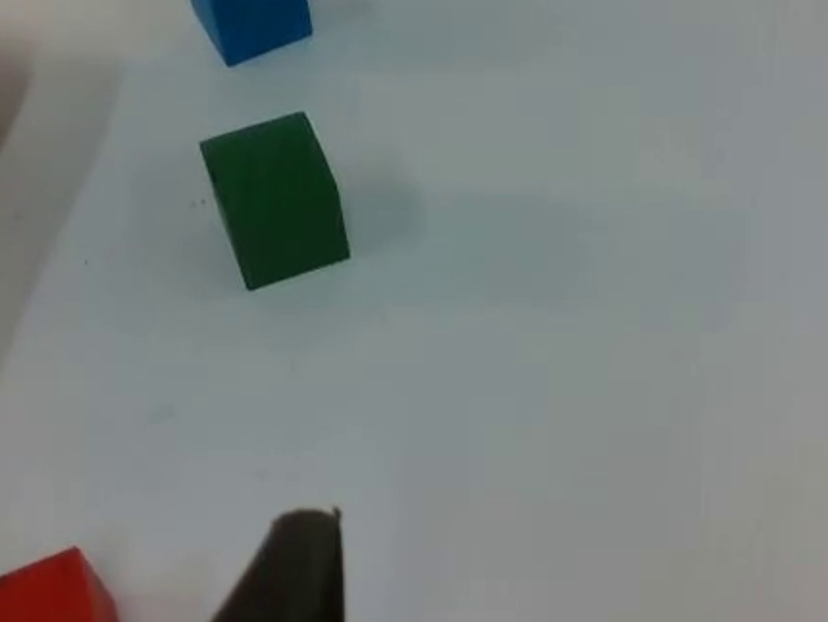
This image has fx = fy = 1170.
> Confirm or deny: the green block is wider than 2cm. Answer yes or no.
yes
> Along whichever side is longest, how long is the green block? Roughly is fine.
7cm
